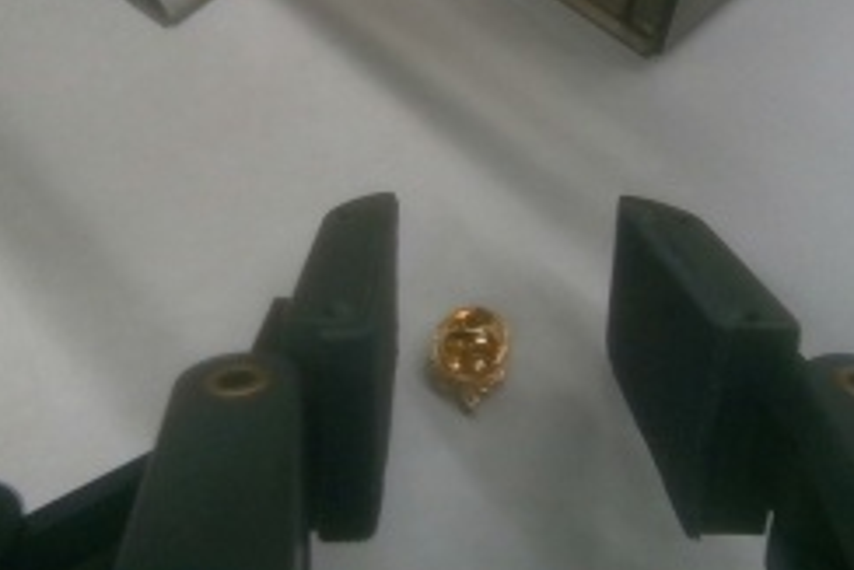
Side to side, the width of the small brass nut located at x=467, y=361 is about 0.6 inches.
